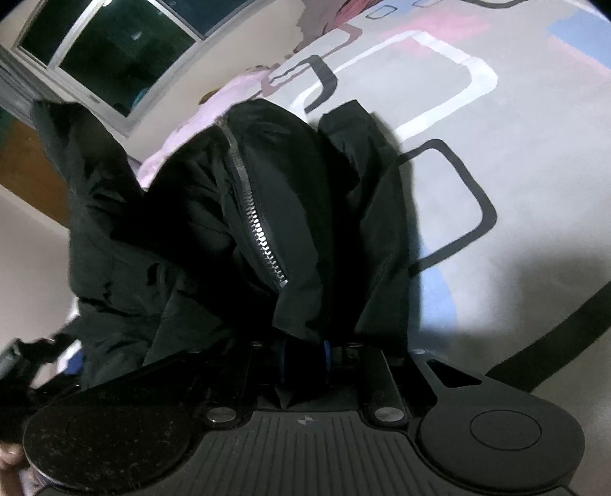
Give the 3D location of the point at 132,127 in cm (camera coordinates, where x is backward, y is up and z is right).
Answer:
(-166.2, 105.0, -130.8)

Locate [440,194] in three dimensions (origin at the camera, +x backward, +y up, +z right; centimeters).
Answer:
(-19.0, 5.4, 10.0)

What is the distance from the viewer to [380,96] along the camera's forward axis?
0.282 m

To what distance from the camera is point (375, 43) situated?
1.149ft

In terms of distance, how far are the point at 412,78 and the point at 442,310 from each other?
0.273 metres

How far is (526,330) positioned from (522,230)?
0.064 m

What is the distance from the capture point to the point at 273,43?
1.451 meters

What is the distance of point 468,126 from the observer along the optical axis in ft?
0.642

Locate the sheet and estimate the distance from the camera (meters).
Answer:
[516, 191], 0.153 meters

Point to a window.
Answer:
[115,50]

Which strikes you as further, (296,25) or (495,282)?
(296,25)

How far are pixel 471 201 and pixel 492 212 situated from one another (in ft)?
0.062

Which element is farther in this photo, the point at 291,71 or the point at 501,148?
the point at 291,71

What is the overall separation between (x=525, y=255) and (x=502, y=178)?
0.207 ft

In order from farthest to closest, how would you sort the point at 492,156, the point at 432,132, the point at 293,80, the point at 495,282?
the point at 293,80
the point at 432,132
the point at 492,156
the point at 495,282

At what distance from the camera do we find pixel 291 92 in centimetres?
42.9

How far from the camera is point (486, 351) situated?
0.132m

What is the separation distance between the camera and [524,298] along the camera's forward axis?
129 millimetres

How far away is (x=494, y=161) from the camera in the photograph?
0.170 metres
